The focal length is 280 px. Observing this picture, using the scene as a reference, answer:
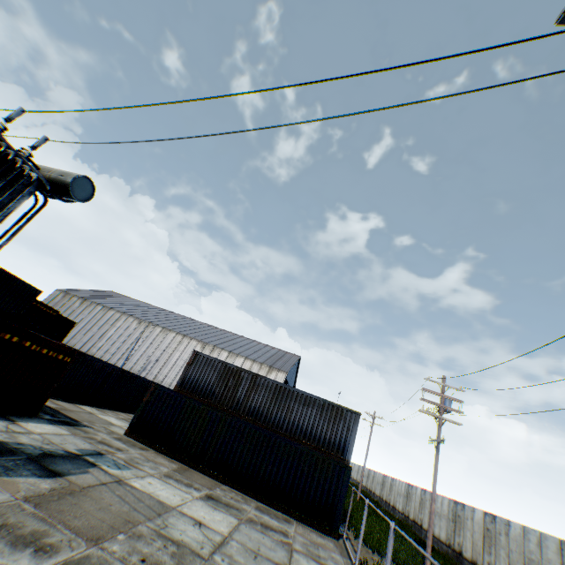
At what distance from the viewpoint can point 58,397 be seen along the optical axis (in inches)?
727

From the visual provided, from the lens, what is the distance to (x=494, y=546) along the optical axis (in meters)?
15.8

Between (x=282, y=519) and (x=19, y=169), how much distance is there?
15762 millimetres

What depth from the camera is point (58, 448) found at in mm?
9898

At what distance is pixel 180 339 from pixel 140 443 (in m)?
33.7

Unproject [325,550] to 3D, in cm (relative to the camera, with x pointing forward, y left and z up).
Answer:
(1093, -166, -1037)

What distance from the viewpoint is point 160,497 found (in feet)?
30.6

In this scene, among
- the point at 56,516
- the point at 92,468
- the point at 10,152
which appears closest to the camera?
the point at 56,516

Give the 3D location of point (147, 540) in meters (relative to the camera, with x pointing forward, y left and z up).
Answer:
(6.55, 3.12, -5.99)

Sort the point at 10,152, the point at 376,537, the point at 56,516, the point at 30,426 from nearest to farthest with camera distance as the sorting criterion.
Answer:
the point at 56,516 → the point at 10,152 → the point at 30,426 → the point at 376,537

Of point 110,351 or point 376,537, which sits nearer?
point 376,537

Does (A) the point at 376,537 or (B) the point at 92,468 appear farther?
(A) the point at 376,537

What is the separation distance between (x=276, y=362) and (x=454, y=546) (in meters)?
31.5

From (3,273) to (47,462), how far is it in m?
18.8

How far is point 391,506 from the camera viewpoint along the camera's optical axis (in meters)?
33.3

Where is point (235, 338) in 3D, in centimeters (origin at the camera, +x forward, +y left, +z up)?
(5556, 929, -1103)

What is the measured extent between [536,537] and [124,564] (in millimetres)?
18251

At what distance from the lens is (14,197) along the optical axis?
6602 mm

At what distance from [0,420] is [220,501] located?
8.66 meters

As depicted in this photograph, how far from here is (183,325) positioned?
179 feet

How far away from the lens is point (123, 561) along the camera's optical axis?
5.48 meters

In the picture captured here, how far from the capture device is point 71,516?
623 cm
